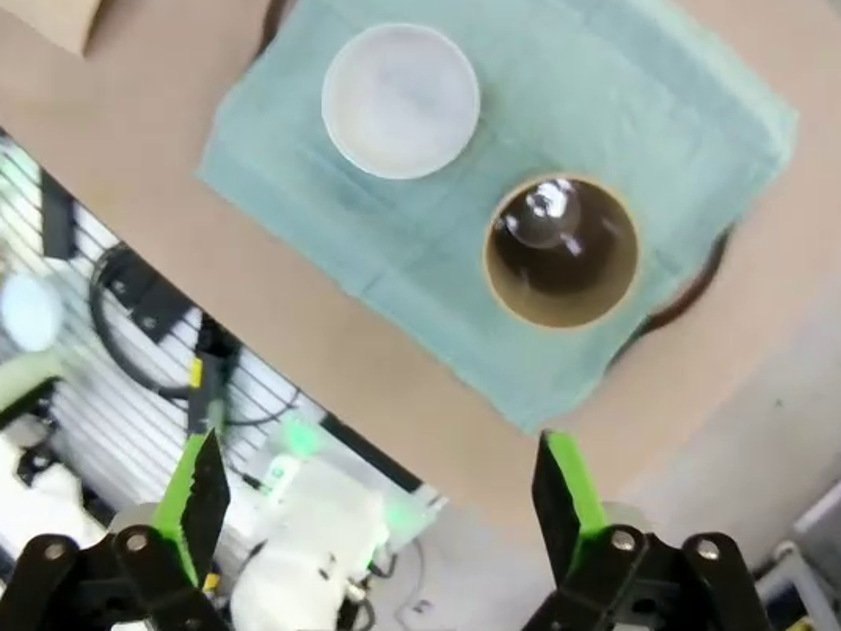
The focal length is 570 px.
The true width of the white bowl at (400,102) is 0.114 m.
